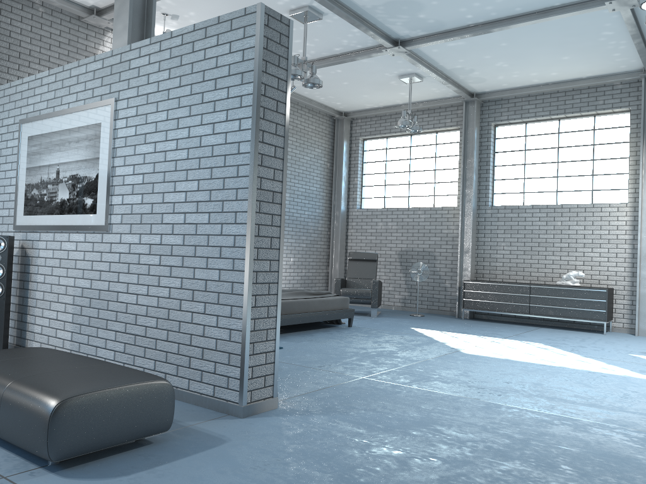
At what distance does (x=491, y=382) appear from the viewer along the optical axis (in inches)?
182

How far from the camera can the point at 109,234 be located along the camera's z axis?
4.21 meters

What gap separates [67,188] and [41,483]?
112 inches

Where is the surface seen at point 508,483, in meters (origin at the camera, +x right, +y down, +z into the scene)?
(0.82, 1.08, 2.49)

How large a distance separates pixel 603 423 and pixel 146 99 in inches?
148

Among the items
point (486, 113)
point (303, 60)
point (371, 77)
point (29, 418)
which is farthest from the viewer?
point (486, 113)

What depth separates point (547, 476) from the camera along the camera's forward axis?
259 centimetres

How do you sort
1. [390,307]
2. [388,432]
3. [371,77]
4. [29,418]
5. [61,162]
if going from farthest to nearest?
[390,307] → [371,77] → [61,162] → [388,432] → [29,418]

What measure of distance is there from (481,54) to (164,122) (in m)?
5.72

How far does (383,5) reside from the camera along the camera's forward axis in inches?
262

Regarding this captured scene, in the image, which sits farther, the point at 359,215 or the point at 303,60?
the point at 359,215

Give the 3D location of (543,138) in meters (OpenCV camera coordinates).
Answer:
(3.80, -1.79, 9.65)

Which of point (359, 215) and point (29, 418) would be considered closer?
point (29, 418)

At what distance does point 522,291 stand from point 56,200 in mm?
7072

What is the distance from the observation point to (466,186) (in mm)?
10003

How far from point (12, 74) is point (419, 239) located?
716 cm

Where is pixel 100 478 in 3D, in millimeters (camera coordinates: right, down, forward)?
(-941, 1000, 2369)

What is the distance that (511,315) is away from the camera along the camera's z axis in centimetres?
963

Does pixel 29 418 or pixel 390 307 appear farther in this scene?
pixel 390 307

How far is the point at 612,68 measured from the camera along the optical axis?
843 cm

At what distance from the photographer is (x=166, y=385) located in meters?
2.83

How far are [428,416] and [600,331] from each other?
629 cm

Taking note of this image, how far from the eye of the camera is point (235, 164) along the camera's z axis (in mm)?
3450
